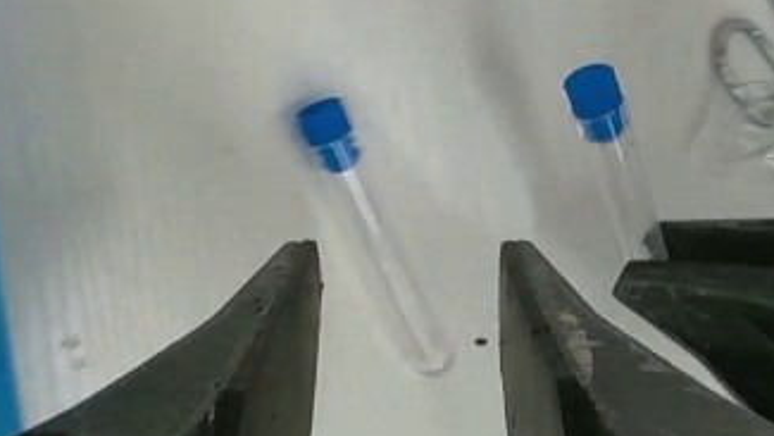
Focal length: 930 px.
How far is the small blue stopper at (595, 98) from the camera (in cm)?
22.6
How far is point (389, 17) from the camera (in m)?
0.26
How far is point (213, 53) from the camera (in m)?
0.23
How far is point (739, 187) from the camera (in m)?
0.36
